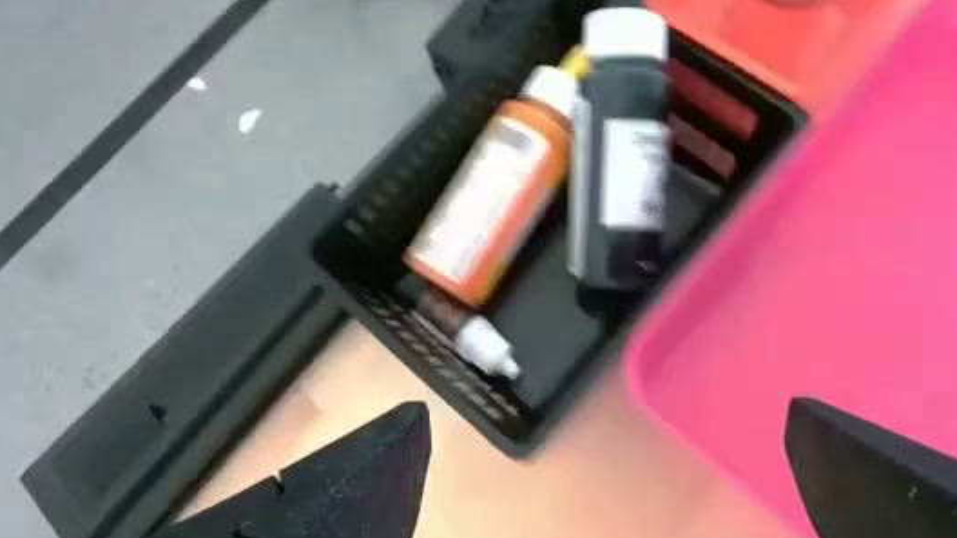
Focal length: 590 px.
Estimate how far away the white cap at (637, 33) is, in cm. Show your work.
Real size ~ 2.9 cm
Endpoints: (584, 32), (667, 34)
Size in pixels = sqrt((667 - 584)**2 + (34 - 32)**2) = 83 px
Depth = focal length * real size / size in pixels = 590 * 2.9 / 83 = 20.6 cm
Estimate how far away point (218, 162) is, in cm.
123.7
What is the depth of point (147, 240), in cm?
120.8
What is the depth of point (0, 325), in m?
1.191
